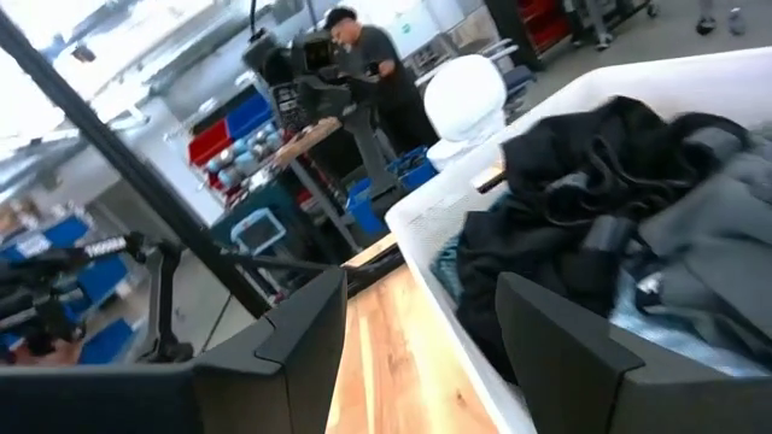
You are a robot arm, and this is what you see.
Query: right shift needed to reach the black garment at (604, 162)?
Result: yes
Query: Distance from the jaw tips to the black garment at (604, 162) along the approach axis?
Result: 20.8 cm
